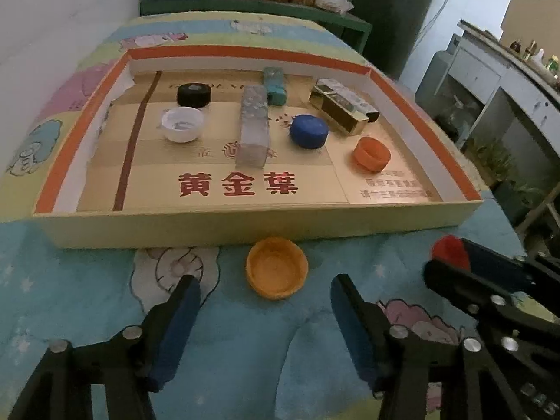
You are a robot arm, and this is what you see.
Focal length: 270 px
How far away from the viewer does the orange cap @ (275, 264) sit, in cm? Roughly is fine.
about 13 centimeters
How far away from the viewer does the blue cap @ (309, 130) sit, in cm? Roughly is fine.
about 19 centimeters
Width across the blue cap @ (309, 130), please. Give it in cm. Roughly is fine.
about 3 centimeters
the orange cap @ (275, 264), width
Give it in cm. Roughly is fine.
about 3 centimeters
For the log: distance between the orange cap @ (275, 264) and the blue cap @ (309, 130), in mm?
about 110 millimeters
